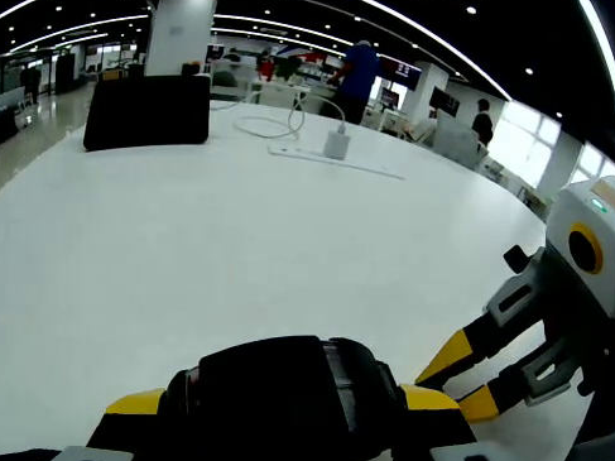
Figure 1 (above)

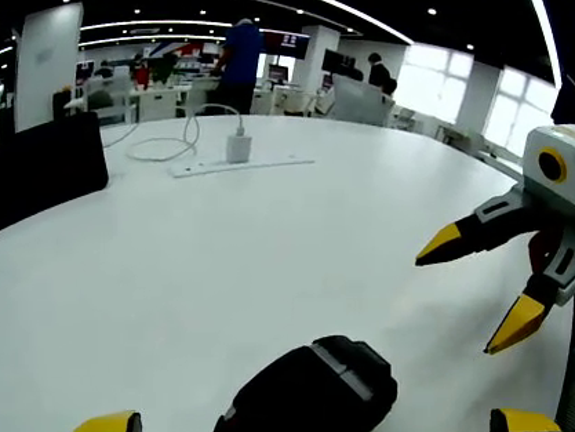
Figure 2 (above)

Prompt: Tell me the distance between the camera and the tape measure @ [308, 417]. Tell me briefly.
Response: Depth: 8.3cm.

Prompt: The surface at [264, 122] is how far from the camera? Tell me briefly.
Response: Approximately 101.8cm.

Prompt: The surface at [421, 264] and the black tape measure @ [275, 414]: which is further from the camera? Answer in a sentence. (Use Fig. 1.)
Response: That's the surface at [421, 264].

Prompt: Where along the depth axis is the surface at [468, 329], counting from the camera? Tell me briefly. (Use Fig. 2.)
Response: 23.0cm.

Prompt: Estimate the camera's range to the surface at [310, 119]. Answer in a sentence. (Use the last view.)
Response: It's roughly 128.1cm from the lens.

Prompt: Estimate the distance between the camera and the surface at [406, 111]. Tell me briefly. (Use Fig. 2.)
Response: 531.4cm.

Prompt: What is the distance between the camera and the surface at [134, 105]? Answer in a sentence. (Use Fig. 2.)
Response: That's 281.1cm.

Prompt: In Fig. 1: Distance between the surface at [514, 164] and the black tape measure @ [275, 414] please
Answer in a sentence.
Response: My estimate is 621.4cm.

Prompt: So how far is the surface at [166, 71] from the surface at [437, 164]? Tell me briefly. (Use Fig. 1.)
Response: Straight line: 515.7cm.

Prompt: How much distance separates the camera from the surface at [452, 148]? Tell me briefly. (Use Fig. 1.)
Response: About 144.9cm from the camera.

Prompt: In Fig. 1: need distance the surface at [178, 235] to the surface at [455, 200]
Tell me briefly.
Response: Roughly 59.9cm.

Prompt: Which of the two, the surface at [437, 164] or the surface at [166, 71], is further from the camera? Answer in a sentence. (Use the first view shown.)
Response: The surface at [166, 71] lies farther out.

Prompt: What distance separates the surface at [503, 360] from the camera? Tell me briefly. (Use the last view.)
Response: Roughly 19.3cm.

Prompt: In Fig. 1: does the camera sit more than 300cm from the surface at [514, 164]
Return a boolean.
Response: True

